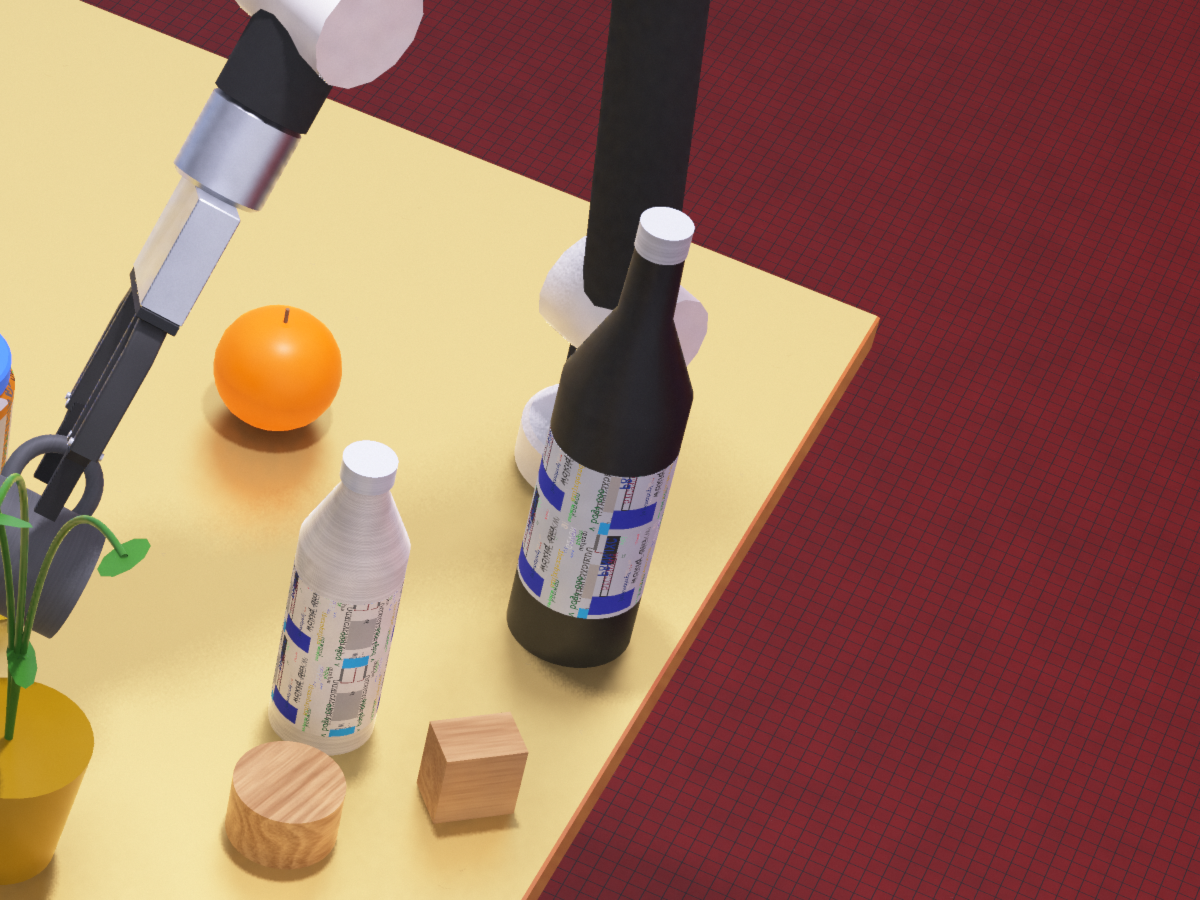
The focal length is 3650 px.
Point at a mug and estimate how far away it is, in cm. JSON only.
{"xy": [69, 554], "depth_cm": 192.6}
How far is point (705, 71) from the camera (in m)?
4.123
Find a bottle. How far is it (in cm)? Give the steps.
Location: (607, 465)
Edge pixels: (550, 420), (679, 452)
Span in pixels = √((679 - 550)² + (452 - 420)²) = 133 px
Actual span ≈ 7.5 cm
Depth = focal length × actual span / span in pixels = 3650 × 7.5 / 133 = 205.8 cm
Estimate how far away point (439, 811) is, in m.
2.025
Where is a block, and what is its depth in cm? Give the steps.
Location: (472, 767)
Edge pixels: (418, 774), (526, 760)
Span in pixels = √((526 - 418)² + (774 - 760)²) = 109 px
Actual span ≈ 6.4 cm
Depth = focal length × actual span / span in pixels = 3650 × 6.4 / 109 = 214.3 cm
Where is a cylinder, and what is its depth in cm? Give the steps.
Location: (285, 805)
Edge pixels: (274, 867), (296, 742)
Span in pixels = √((296 - 274)² + (867 - 742)²) = 127 px
Actual span ≈ 7.1 cm
Depth = focal length × actual span / span in pixels = 3650 × 7.1 / 127 = 204.1 cm
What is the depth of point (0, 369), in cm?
207.8
